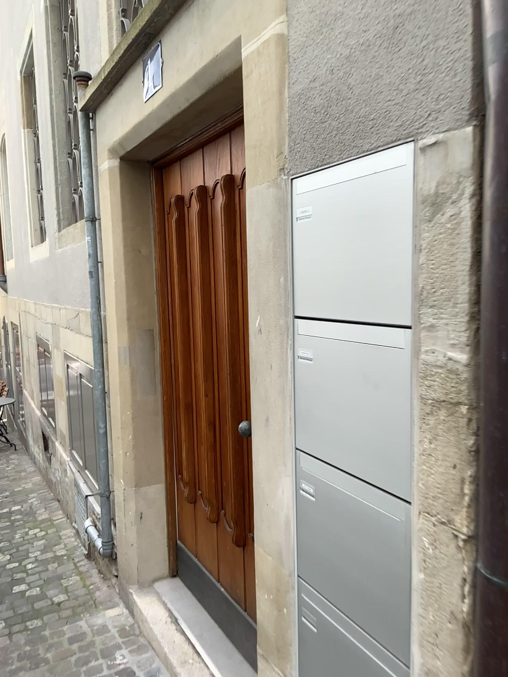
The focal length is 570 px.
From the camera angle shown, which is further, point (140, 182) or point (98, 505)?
point (98, 505)

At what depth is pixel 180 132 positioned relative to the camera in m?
2.18

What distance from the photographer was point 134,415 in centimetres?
282

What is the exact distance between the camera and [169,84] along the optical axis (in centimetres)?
190

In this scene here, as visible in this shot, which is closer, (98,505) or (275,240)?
(275,240)

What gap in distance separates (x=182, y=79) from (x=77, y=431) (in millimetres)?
3417

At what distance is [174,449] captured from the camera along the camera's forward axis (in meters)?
2.83

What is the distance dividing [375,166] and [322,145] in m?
0.18

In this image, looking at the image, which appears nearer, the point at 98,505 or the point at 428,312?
the point at 428,312

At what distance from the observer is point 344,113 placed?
1.11 m

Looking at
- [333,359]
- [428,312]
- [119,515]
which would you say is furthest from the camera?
[119,515]

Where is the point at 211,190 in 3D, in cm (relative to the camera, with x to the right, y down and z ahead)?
(-17, -58, 224)

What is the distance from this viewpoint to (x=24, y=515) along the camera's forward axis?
464 centimetres

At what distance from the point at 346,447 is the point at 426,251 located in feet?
1.49

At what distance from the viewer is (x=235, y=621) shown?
2.30 meters

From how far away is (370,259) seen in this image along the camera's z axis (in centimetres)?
107

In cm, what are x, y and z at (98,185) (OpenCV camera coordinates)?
(-78, -75, 281)

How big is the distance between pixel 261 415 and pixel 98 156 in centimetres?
188

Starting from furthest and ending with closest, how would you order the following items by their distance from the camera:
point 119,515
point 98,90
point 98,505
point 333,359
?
point 98,505 > point 119,515 > point 98,90 > point 333,359

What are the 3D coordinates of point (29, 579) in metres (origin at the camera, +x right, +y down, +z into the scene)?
(-1.39, 1.50, 3.49)

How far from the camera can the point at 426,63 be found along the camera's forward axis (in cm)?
91

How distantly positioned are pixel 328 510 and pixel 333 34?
995 millimetres

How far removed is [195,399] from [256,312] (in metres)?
1.17
